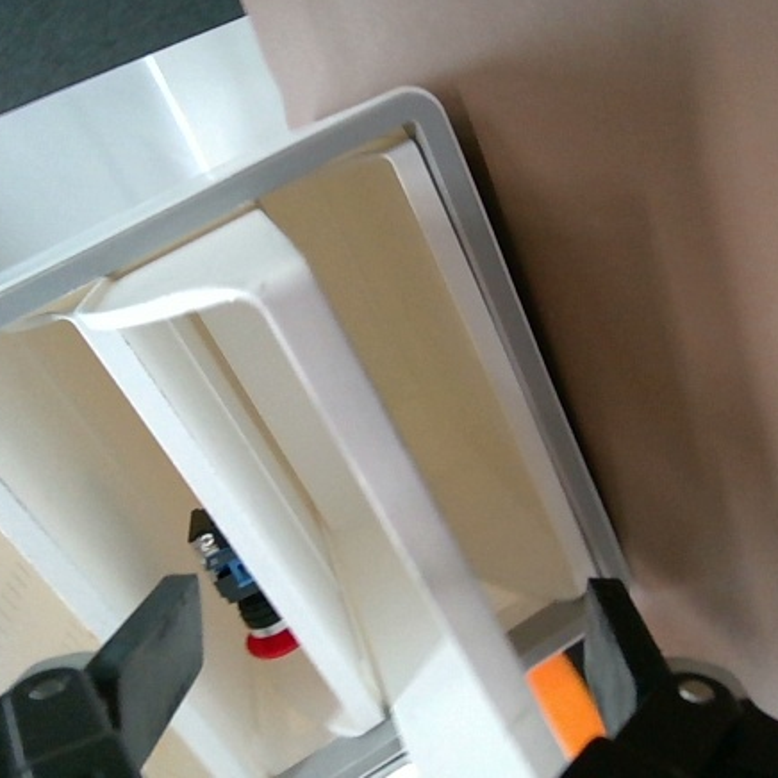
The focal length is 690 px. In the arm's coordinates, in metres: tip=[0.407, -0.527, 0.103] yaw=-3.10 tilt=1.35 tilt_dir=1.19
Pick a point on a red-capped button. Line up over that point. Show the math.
Red-capped button: pixel (270, 645)
Spot straight below the gripper: (748, 403)
Offset right in the picture ~ -0.030 m
Offset up in the picture ~ -0.198 m
Picture right, in the arm's axes = (cos(yaw), sin(yaw)) = (cos(-3.10), sin(-3.10)) = (-0.999, -0.042)
Picture up, in the arm's axes = (-sin(yaw), cos(yaw)) = (0.042, -0.999)
Move = offset right * picture right + offset up * picture up = -0.030 * (-0.999, -0.042) + (-0.198) * (0.042, -0.999) = (0.022, 0.199) m
Target = tip + move = (0.407, -0.527) + (0.022, 0.199) = (0.429, -0.328) m
Length of the move = sqrt(0.022**2 + 0.199**2) = 0.200 m
Lined up to begin with (within 0.02 m)? 0.200 >= 0.02, so no
